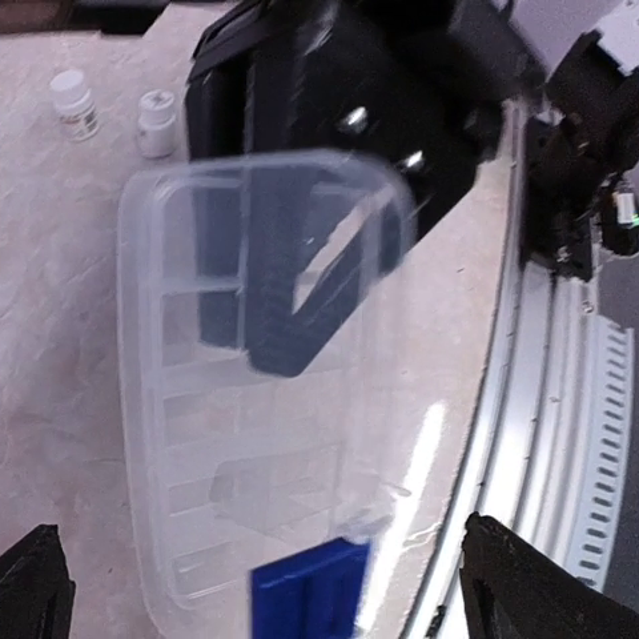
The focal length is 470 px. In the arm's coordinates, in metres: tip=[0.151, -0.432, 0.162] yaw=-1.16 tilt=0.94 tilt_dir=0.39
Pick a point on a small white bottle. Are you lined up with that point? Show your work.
Small white bottle: at (68, 89)
Going straight down, the gripper lands at: (257, 551)
Gap right in the image ≈ -0.148 m
Gap up in the image ≈ 0.317 m
Image right, in the arm's axes = (cos(yaw), sin(yaw)) = (cos(-1.16), sin(-1.16)) = (0.399, -0.917)
Image up, in the arm's axes = (-sin(yaw), cos(yaw)) = (0.917, 0.399)
Move = gap right × image right + gap up × image up = -0.148 × (0.399, -0.917) + 0.317 × (0.917, 0.399) = (0.232, 0.262) m
Target = tip + move = (0.151, -0.432) + (0.232, 0.262) = (0.383, -0.170) m
Length of the move = √(0.232² + 0.262²) = 0.350 m
Lined up (within 0.02 m)? 0.350 ≥ 0.02, so no
